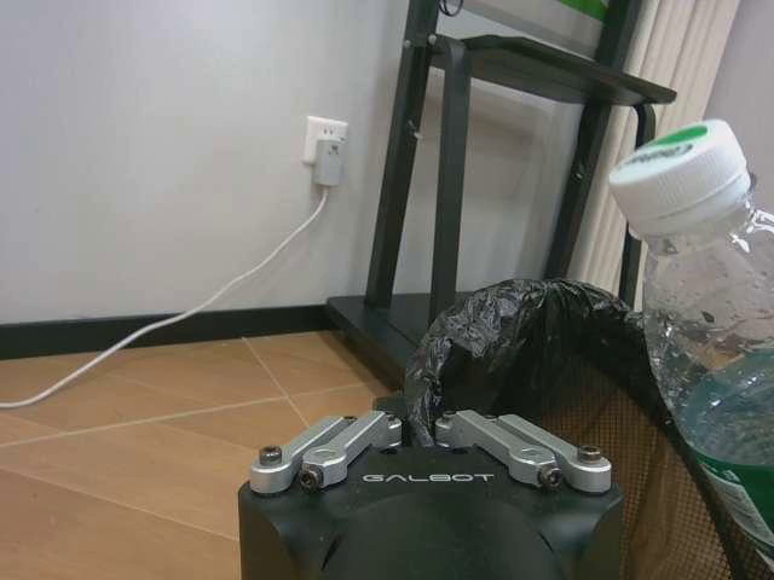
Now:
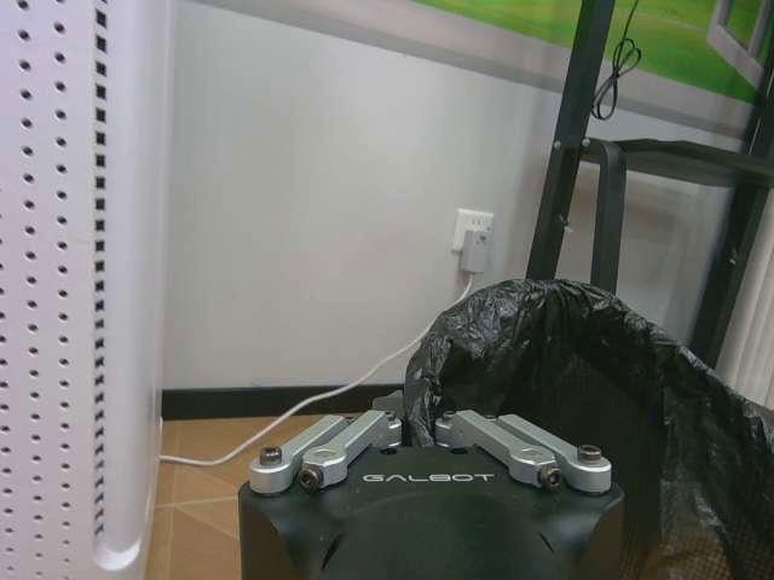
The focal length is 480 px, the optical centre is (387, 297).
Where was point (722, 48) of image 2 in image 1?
out of view
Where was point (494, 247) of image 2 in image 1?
[349, 160]
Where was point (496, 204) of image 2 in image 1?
[350, 113]
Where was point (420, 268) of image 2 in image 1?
[268, 182]
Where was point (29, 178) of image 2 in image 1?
out of view
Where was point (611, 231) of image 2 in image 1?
[456, 136]
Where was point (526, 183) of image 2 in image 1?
[381, 90]
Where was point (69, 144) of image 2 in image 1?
out of view
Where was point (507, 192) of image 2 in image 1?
[361, 100]
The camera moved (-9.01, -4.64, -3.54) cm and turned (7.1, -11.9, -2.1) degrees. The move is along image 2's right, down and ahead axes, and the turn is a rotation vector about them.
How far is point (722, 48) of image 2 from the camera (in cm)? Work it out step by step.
Match in image 1: out of view, so can't triangulate
Depth by eye ≈ 107.3 cm
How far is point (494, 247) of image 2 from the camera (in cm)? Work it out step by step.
Match in image 1: (349, 160)
Lens distortion: small
With the camera's turn undone = (349, 160) rotated by (-7.1, 11.9, 2.1) degrees = (453, 223)
Parallax in x = 453 - 494 = -41 px
Pixels from centre = 453 - 387 = 66 px
Depth = (focal length · move right - pixels from centre · move ahead) / parallax = (480 · (-9.01) - 66 · (-3.54)) / (-41) = (-4324.8 - (-233.64)) / (-41) = -4091.16 / (-41) = 99.8 cm
